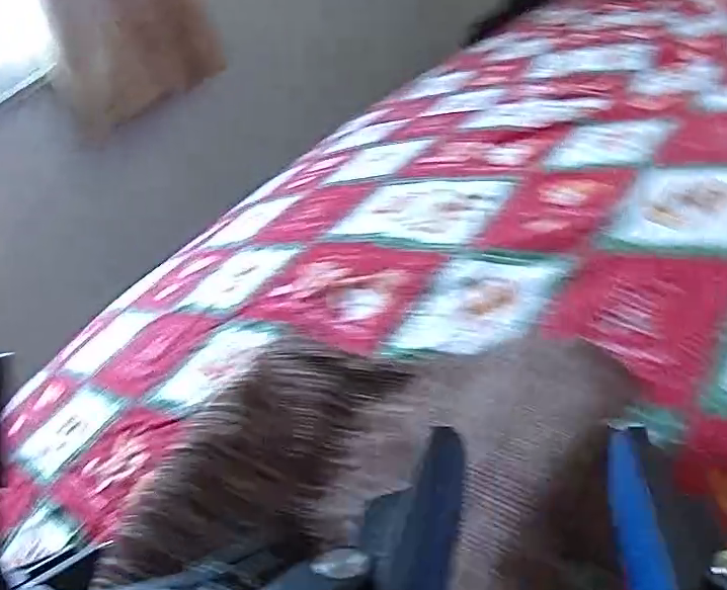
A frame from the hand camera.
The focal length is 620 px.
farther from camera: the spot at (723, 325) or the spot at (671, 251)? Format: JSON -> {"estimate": "spot at (671, 251)"}
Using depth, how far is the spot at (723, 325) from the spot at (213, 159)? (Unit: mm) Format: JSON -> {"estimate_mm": 1412}
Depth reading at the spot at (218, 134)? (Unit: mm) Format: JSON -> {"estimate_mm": 1491}
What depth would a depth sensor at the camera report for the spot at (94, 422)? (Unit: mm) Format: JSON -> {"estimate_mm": 414}
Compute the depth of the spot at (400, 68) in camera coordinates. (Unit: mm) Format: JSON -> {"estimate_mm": 1842}
